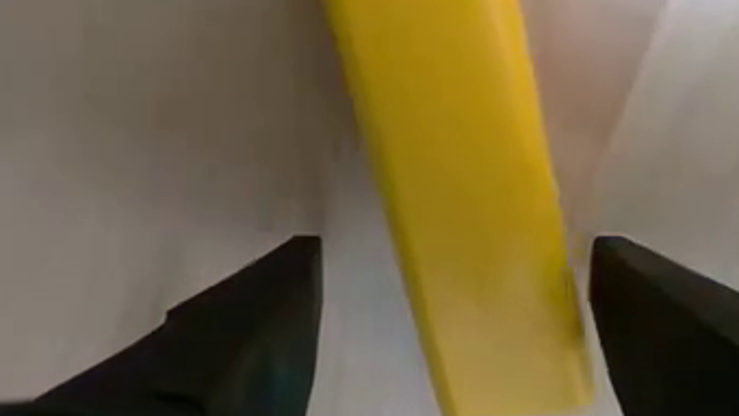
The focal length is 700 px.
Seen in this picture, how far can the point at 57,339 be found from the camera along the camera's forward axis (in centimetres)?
12.3

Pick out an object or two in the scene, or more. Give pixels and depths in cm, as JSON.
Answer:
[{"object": "yellow block", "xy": [449, 146], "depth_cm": 8.9}]

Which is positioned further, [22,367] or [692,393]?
[22,367]

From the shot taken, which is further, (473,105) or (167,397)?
(473,105)

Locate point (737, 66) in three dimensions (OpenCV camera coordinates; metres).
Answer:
(0.053, -0.020, 0.096)

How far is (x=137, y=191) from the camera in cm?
11.1

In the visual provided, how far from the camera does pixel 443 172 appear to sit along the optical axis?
0.296ft

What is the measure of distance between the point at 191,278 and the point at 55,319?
0.026 m

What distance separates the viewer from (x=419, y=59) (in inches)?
3.35

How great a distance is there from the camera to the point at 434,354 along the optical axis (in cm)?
10.1

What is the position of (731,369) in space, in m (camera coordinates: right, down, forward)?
(0.037, 0.016, 0.071)

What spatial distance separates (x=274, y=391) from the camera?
0.258ft

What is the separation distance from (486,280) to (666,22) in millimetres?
44

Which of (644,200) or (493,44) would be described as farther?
(644,200)

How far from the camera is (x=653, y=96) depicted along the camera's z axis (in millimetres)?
99

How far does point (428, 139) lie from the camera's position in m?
0.089

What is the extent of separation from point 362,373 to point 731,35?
7.7 centimetres

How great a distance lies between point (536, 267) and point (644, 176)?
2.5 cm
